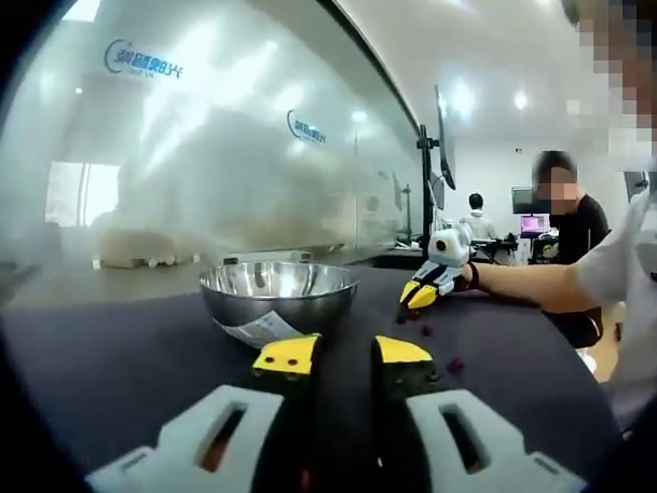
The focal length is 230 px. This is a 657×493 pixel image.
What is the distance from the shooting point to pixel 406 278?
688 millimetres

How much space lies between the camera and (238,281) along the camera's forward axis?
315mm

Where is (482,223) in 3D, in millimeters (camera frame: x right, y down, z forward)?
(2005, -285, 2474)

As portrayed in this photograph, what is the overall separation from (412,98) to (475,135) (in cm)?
167.1

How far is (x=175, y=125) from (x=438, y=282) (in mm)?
666

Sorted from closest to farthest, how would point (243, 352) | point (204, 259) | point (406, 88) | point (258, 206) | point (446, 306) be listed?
point (243, 352), point (446, 306), point (204, 259), point (258, 206), point (406, 88)

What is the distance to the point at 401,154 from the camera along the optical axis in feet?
6.764

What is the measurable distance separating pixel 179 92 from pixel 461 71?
2.486 m

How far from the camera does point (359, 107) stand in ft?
3.954

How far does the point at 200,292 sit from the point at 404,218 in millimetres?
2075

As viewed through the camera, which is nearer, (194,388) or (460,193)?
(194,388)

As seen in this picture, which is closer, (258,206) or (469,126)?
(258,206)

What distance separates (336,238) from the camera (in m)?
1.089

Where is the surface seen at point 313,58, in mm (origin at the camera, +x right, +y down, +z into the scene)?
(-84, -859, 785)

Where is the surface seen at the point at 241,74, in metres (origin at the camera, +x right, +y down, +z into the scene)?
(-0.278, -0.520, 0.515)

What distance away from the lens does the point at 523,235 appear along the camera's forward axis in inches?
91.15

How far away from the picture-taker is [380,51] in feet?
4.568

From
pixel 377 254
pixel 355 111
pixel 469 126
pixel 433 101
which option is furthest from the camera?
pixel 469 126

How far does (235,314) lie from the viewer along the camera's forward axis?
0.193m

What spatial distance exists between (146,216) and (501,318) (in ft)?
2.401

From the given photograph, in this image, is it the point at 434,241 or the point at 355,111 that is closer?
the point at 434,241

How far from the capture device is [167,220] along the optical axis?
429mm

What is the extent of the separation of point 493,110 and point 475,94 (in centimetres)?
54.7
